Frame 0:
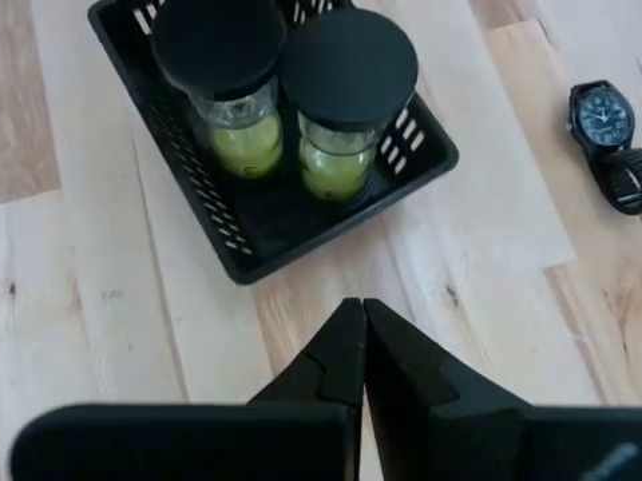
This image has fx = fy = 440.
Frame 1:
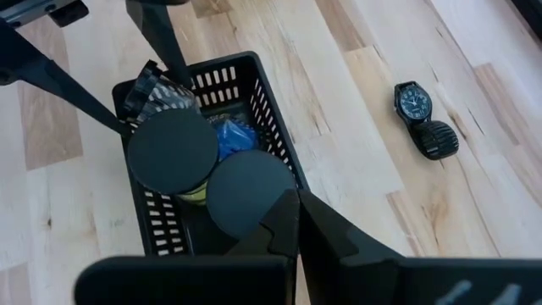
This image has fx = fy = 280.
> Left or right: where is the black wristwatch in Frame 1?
right
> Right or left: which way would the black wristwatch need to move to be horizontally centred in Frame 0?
left
